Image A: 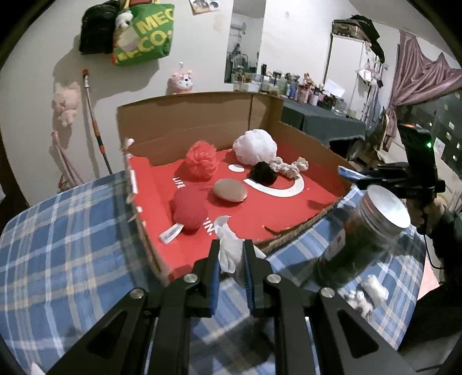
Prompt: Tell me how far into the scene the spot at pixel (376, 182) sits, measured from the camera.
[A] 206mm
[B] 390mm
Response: [A]

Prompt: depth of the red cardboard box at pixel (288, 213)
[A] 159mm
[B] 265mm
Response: [B]

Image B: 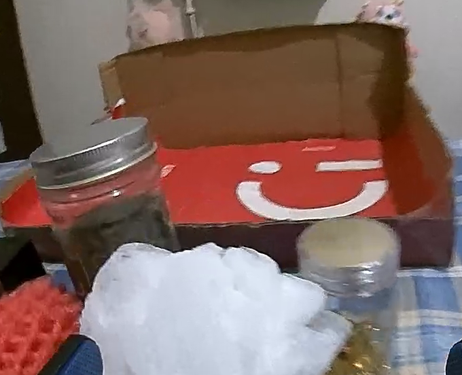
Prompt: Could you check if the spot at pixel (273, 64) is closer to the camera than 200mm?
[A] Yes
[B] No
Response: [B]

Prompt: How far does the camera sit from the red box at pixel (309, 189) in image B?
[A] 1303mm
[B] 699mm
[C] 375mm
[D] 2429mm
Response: [C]

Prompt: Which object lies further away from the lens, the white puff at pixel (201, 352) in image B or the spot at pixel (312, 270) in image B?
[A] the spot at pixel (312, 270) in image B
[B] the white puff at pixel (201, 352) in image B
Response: [A]

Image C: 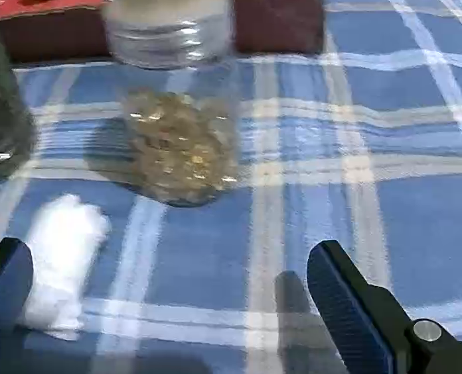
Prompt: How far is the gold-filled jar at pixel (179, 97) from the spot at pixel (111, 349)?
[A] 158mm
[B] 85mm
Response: [B]

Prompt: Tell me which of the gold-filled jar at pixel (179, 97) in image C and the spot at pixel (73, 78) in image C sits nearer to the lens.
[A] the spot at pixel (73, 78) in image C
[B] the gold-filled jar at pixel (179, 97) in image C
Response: [B]

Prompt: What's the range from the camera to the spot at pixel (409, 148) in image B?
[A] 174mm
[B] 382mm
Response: [B]

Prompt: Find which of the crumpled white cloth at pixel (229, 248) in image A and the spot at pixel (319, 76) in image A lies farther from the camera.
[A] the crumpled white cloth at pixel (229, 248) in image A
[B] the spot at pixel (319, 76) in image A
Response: [B]

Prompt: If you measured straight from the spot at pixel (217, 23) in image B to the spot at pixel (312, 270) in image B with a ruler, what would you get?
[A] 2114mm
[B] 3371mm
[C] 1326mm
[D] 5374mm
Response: [C]

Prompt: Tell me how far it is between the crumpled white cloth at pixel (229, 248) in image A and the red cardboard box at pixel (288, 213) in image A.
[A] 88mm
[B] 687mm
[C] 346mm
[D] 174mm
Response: [D]

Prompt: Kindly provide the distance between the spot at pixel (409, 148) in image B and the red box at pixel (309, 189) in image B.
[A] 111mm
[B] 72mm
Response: [A]

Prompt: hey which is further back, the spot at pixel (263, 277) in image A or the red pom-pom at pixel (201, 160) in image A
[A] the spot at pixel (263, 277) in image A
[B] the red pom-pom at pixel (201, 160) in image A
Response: [B]

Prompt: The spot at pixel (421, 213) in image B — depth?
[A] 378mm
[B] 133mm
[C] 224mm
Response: [C]

